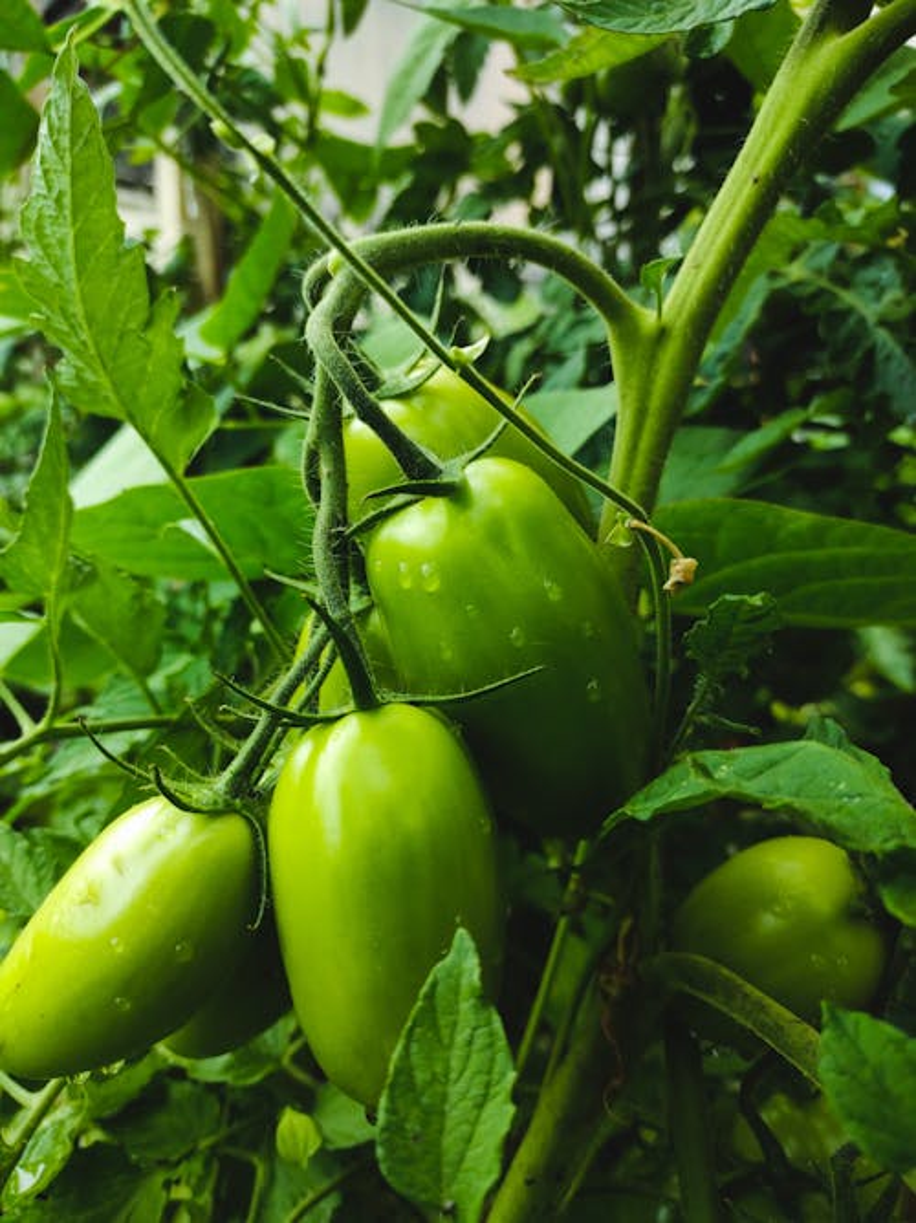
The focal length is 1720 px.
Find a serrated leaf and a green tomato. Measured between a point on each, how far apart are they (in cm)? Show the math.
Serrated leaf: pixel (99, 281), depth ~ 34.8 cm
Green tomato: pixel (378, 877), depth ~ 29.9 cm
Offset across the image ~ 12.7 cm
Depth offset = 34.8 - 29.9 = 4.9 cm
Straight-line distance = sqrt(offset across the image**2 + depth offset**2) = sqrt(12.7**2 + 4.9**2) = 13.6 cm
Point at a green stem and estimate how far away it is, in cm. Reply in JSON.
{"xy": [552, 958], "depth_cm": 39.6}
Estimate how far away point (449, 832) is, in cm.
30.4
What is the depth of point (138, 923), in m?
0.305
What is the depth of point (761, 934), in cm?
35.0
